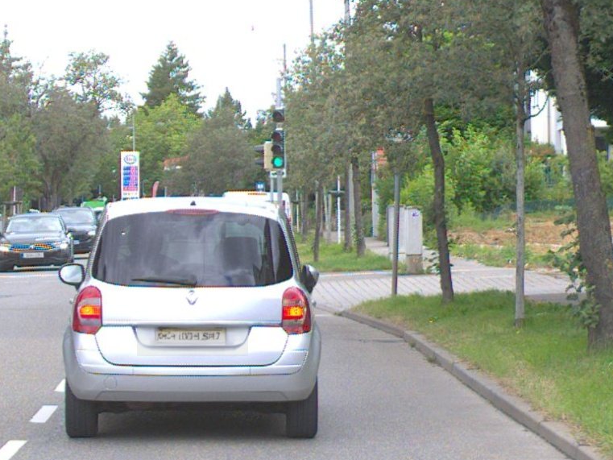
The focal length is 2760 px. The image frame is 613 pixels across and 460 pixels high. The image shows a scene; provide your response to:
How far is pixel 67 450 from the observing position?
17606 mm

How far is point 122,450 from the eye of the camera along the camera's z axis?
17.6 meters

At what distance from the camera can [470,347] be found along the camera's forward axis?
27729 millimetres

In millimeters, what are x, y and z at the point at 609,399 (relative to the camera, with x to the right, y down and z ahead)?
(2076, 1155, 18901)

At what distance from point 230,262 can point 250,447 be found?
4.30 feet

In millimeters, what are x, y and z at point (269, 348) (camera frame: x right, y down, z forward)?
(-230, 729, 17047)

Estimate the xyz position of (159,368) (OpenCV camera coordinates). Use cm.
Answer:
(-90, 84, 1695)

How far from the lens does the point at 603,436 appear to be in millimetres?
17294

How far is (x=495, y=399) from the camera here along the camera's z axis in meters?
22.1

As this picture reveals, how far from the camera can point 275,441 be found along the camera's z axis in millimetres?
18168

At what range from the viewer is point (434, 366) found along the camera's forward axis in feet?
88.1

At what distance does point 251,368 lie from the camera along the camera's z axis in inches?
667

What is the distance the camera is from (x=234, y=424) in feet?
58.2
